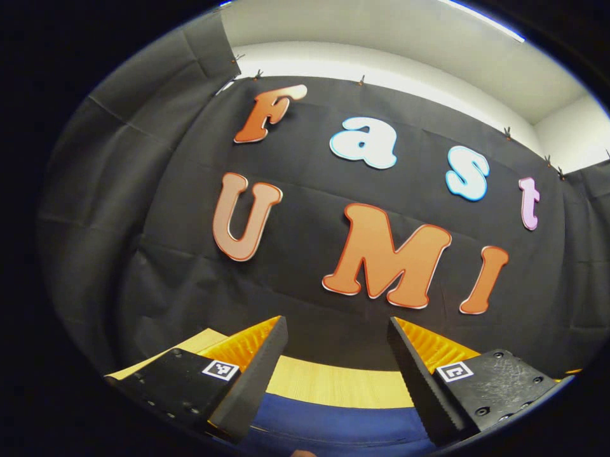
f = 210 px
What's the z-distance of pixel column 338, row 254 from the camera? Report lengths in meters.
0.569 meters.
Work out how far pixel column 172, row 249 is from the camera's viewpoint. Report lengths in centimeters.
72.0 centimeters.
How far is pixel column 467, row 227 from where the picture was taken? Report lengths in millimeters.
473 millimeters.
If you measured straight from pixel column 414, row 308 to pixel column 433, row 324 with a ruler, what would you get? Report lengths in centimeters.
9.2 centimeters.
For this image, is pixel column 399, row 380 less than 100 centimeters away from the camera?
Yes.
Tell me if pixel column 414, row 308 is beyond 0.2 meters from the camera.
Yes.
